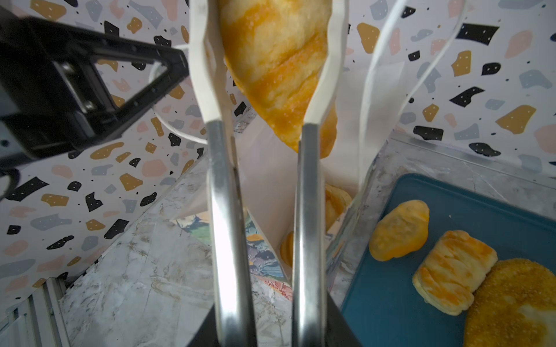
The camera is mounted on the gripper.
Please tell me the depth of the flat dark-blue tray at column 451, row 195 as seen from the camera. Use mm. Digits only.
361
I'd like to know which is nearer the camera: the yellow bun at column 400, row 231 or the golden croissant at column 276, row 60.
golden croissant
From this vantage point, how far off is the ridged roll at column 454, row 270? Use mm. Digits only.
260
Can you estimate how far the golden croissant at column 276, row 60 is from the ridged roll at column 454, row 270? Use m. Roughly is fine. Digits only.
0.34
